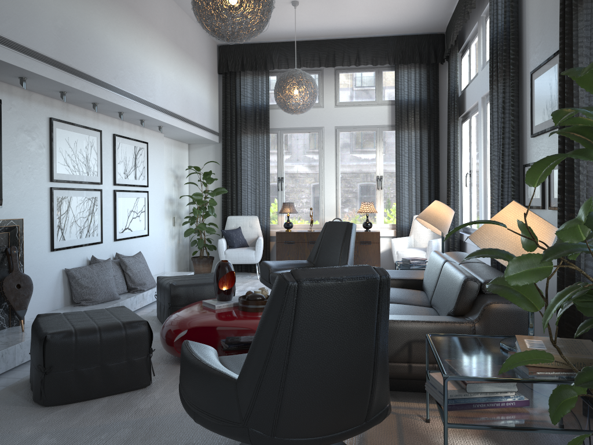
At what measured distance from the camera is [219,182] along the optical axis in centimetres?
758

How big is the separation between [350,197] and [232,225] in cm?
171

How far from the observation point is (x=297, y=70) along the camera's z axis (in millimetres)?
5772

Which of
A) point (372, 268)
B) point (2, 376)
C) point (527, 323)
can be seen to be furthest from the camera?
point (2, 376)

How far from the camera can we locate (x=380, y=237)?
7252 mm

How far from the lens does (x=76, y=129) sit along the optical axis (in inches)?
178

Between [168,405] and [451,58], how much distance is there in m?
5.47

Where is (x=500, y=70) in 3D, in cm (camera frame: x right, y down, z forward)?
(164, -105, 411)

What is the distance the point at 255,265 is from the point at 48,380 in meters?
4.82

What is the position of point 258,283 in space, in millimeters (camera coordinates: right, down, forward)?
(-470, 1011, 6352)

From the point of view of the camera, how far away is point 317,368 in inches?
63.9

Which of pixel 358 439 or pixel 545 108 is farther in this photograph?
pixel 545 108

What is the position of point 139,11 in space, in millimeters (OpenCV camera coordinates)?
(-1510, -1831, 4948)

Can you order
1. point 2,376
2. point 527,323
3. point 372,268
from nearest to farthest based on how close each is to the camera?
point 372,268 < point 527,323 < point 2,376

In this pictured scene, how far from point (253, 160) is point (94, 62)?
342cm

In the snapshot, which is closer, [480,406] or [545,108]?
[480,406]

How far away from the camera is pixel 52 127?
417 centimetres

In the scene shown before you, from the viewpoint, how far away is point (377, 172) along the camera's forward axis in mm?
7251

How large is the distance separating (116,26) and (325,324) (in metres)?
3.85

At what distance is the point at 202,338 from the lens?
3781 mm

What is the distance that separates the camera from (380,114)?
23.8 ft

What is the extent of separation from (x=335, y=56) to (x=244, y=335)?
457 cm

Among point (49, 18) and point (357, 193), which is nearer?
point (49, 18)
